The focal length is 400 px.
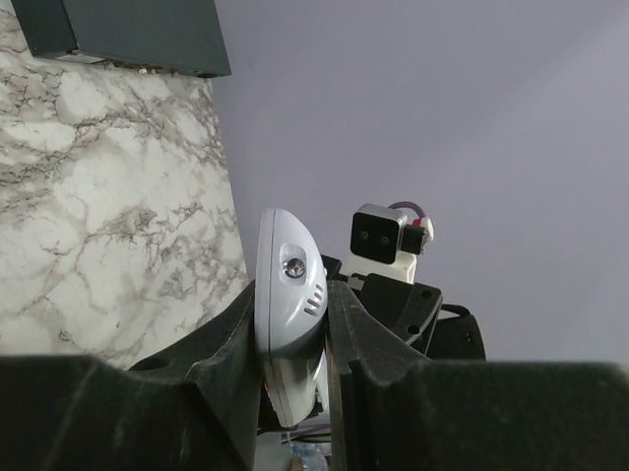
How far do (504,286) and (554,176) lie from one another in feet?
0.753

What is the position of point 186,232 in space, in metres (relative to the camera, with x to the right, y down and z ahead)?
(-0.183, -0.004, 0.568)

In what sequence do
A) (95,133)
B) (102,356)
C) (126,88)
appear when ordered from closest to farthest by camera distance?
(102,356), (95,133), (126,88)

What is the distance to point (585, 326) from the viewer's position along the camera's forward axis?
30.63 inches

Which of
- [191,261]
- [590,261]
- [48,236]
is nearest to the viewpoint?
[48,236]

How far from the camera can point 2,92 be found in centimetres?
30.3

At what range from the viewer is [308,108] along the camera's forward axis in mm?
767

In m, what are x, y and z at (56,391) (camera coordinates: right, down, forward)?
(-0.021, 0.013, 0.032)

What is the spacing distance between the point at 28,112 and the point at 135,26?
16.4cm

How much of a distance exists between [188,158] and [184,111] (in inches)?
3.03

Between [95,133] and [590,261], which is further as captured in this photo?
[590,261]

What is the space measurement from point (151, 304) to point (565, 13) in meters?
0.805

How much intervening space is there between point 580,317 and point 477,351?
1.914 feet

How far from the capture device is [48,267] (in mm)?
320

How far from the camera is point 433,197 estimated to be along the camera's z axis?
76.9 cm

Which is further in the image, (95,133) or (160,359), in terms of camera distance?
(95,133)

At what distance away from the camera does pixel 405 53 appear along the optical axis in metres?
0.730

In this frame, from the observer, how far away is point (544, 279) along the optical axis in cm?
77.1

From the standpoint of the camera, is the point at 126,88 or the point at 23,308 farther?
the point at 126,88

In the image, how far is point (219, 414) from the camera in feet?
0.220

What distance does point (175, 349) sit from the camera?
0.084m

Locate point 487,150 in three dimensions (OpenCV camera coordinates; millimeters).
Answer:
(323, -159, 740)

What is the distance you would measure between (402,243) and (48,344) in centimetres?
29.3
